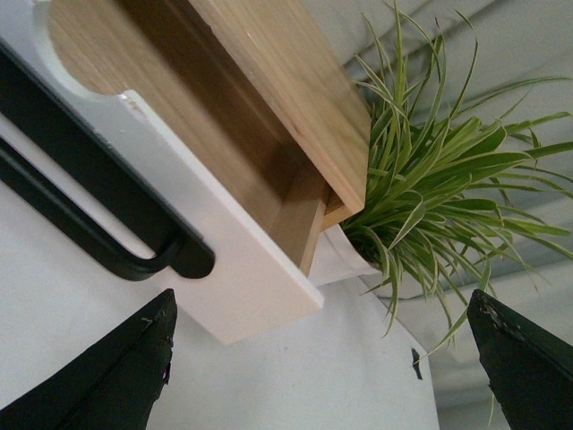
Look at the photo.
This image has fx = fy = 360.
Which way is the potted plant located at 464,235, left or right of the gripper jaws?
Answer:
Right, as far as I can tell.
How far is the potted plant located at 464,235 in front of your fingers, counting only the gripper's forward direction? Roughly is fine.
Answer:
Still 11 in.
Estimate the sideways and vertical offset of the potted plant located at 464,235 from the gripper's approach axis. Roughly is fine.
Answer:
You'd move 8 in right and 6 in down.
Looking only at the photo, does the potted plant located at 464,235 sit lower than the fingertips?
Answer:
No.
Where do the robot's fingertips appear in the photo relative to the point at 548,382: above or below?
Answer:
In the photo, the robot's fingertips are above the point at 548,382.
